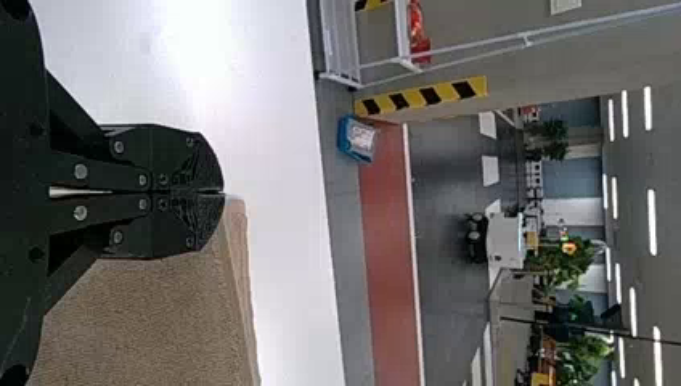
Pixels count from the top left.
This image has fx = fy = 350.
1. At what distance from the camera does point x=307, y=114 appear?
0.47m.
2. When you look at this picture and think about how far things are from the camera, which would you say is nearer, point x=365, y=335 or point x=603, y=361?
Point x=365, y=335.
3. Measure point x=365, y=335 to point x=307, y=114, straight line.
2.03m.
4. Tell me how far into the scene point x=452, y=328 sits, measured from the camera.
4.00m.
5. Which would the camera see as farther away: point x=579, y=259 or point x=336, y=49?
Point x=579, y=259.
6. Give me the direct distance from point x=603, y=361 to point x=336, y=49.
12.70m.
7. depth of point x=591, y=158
11.92m.
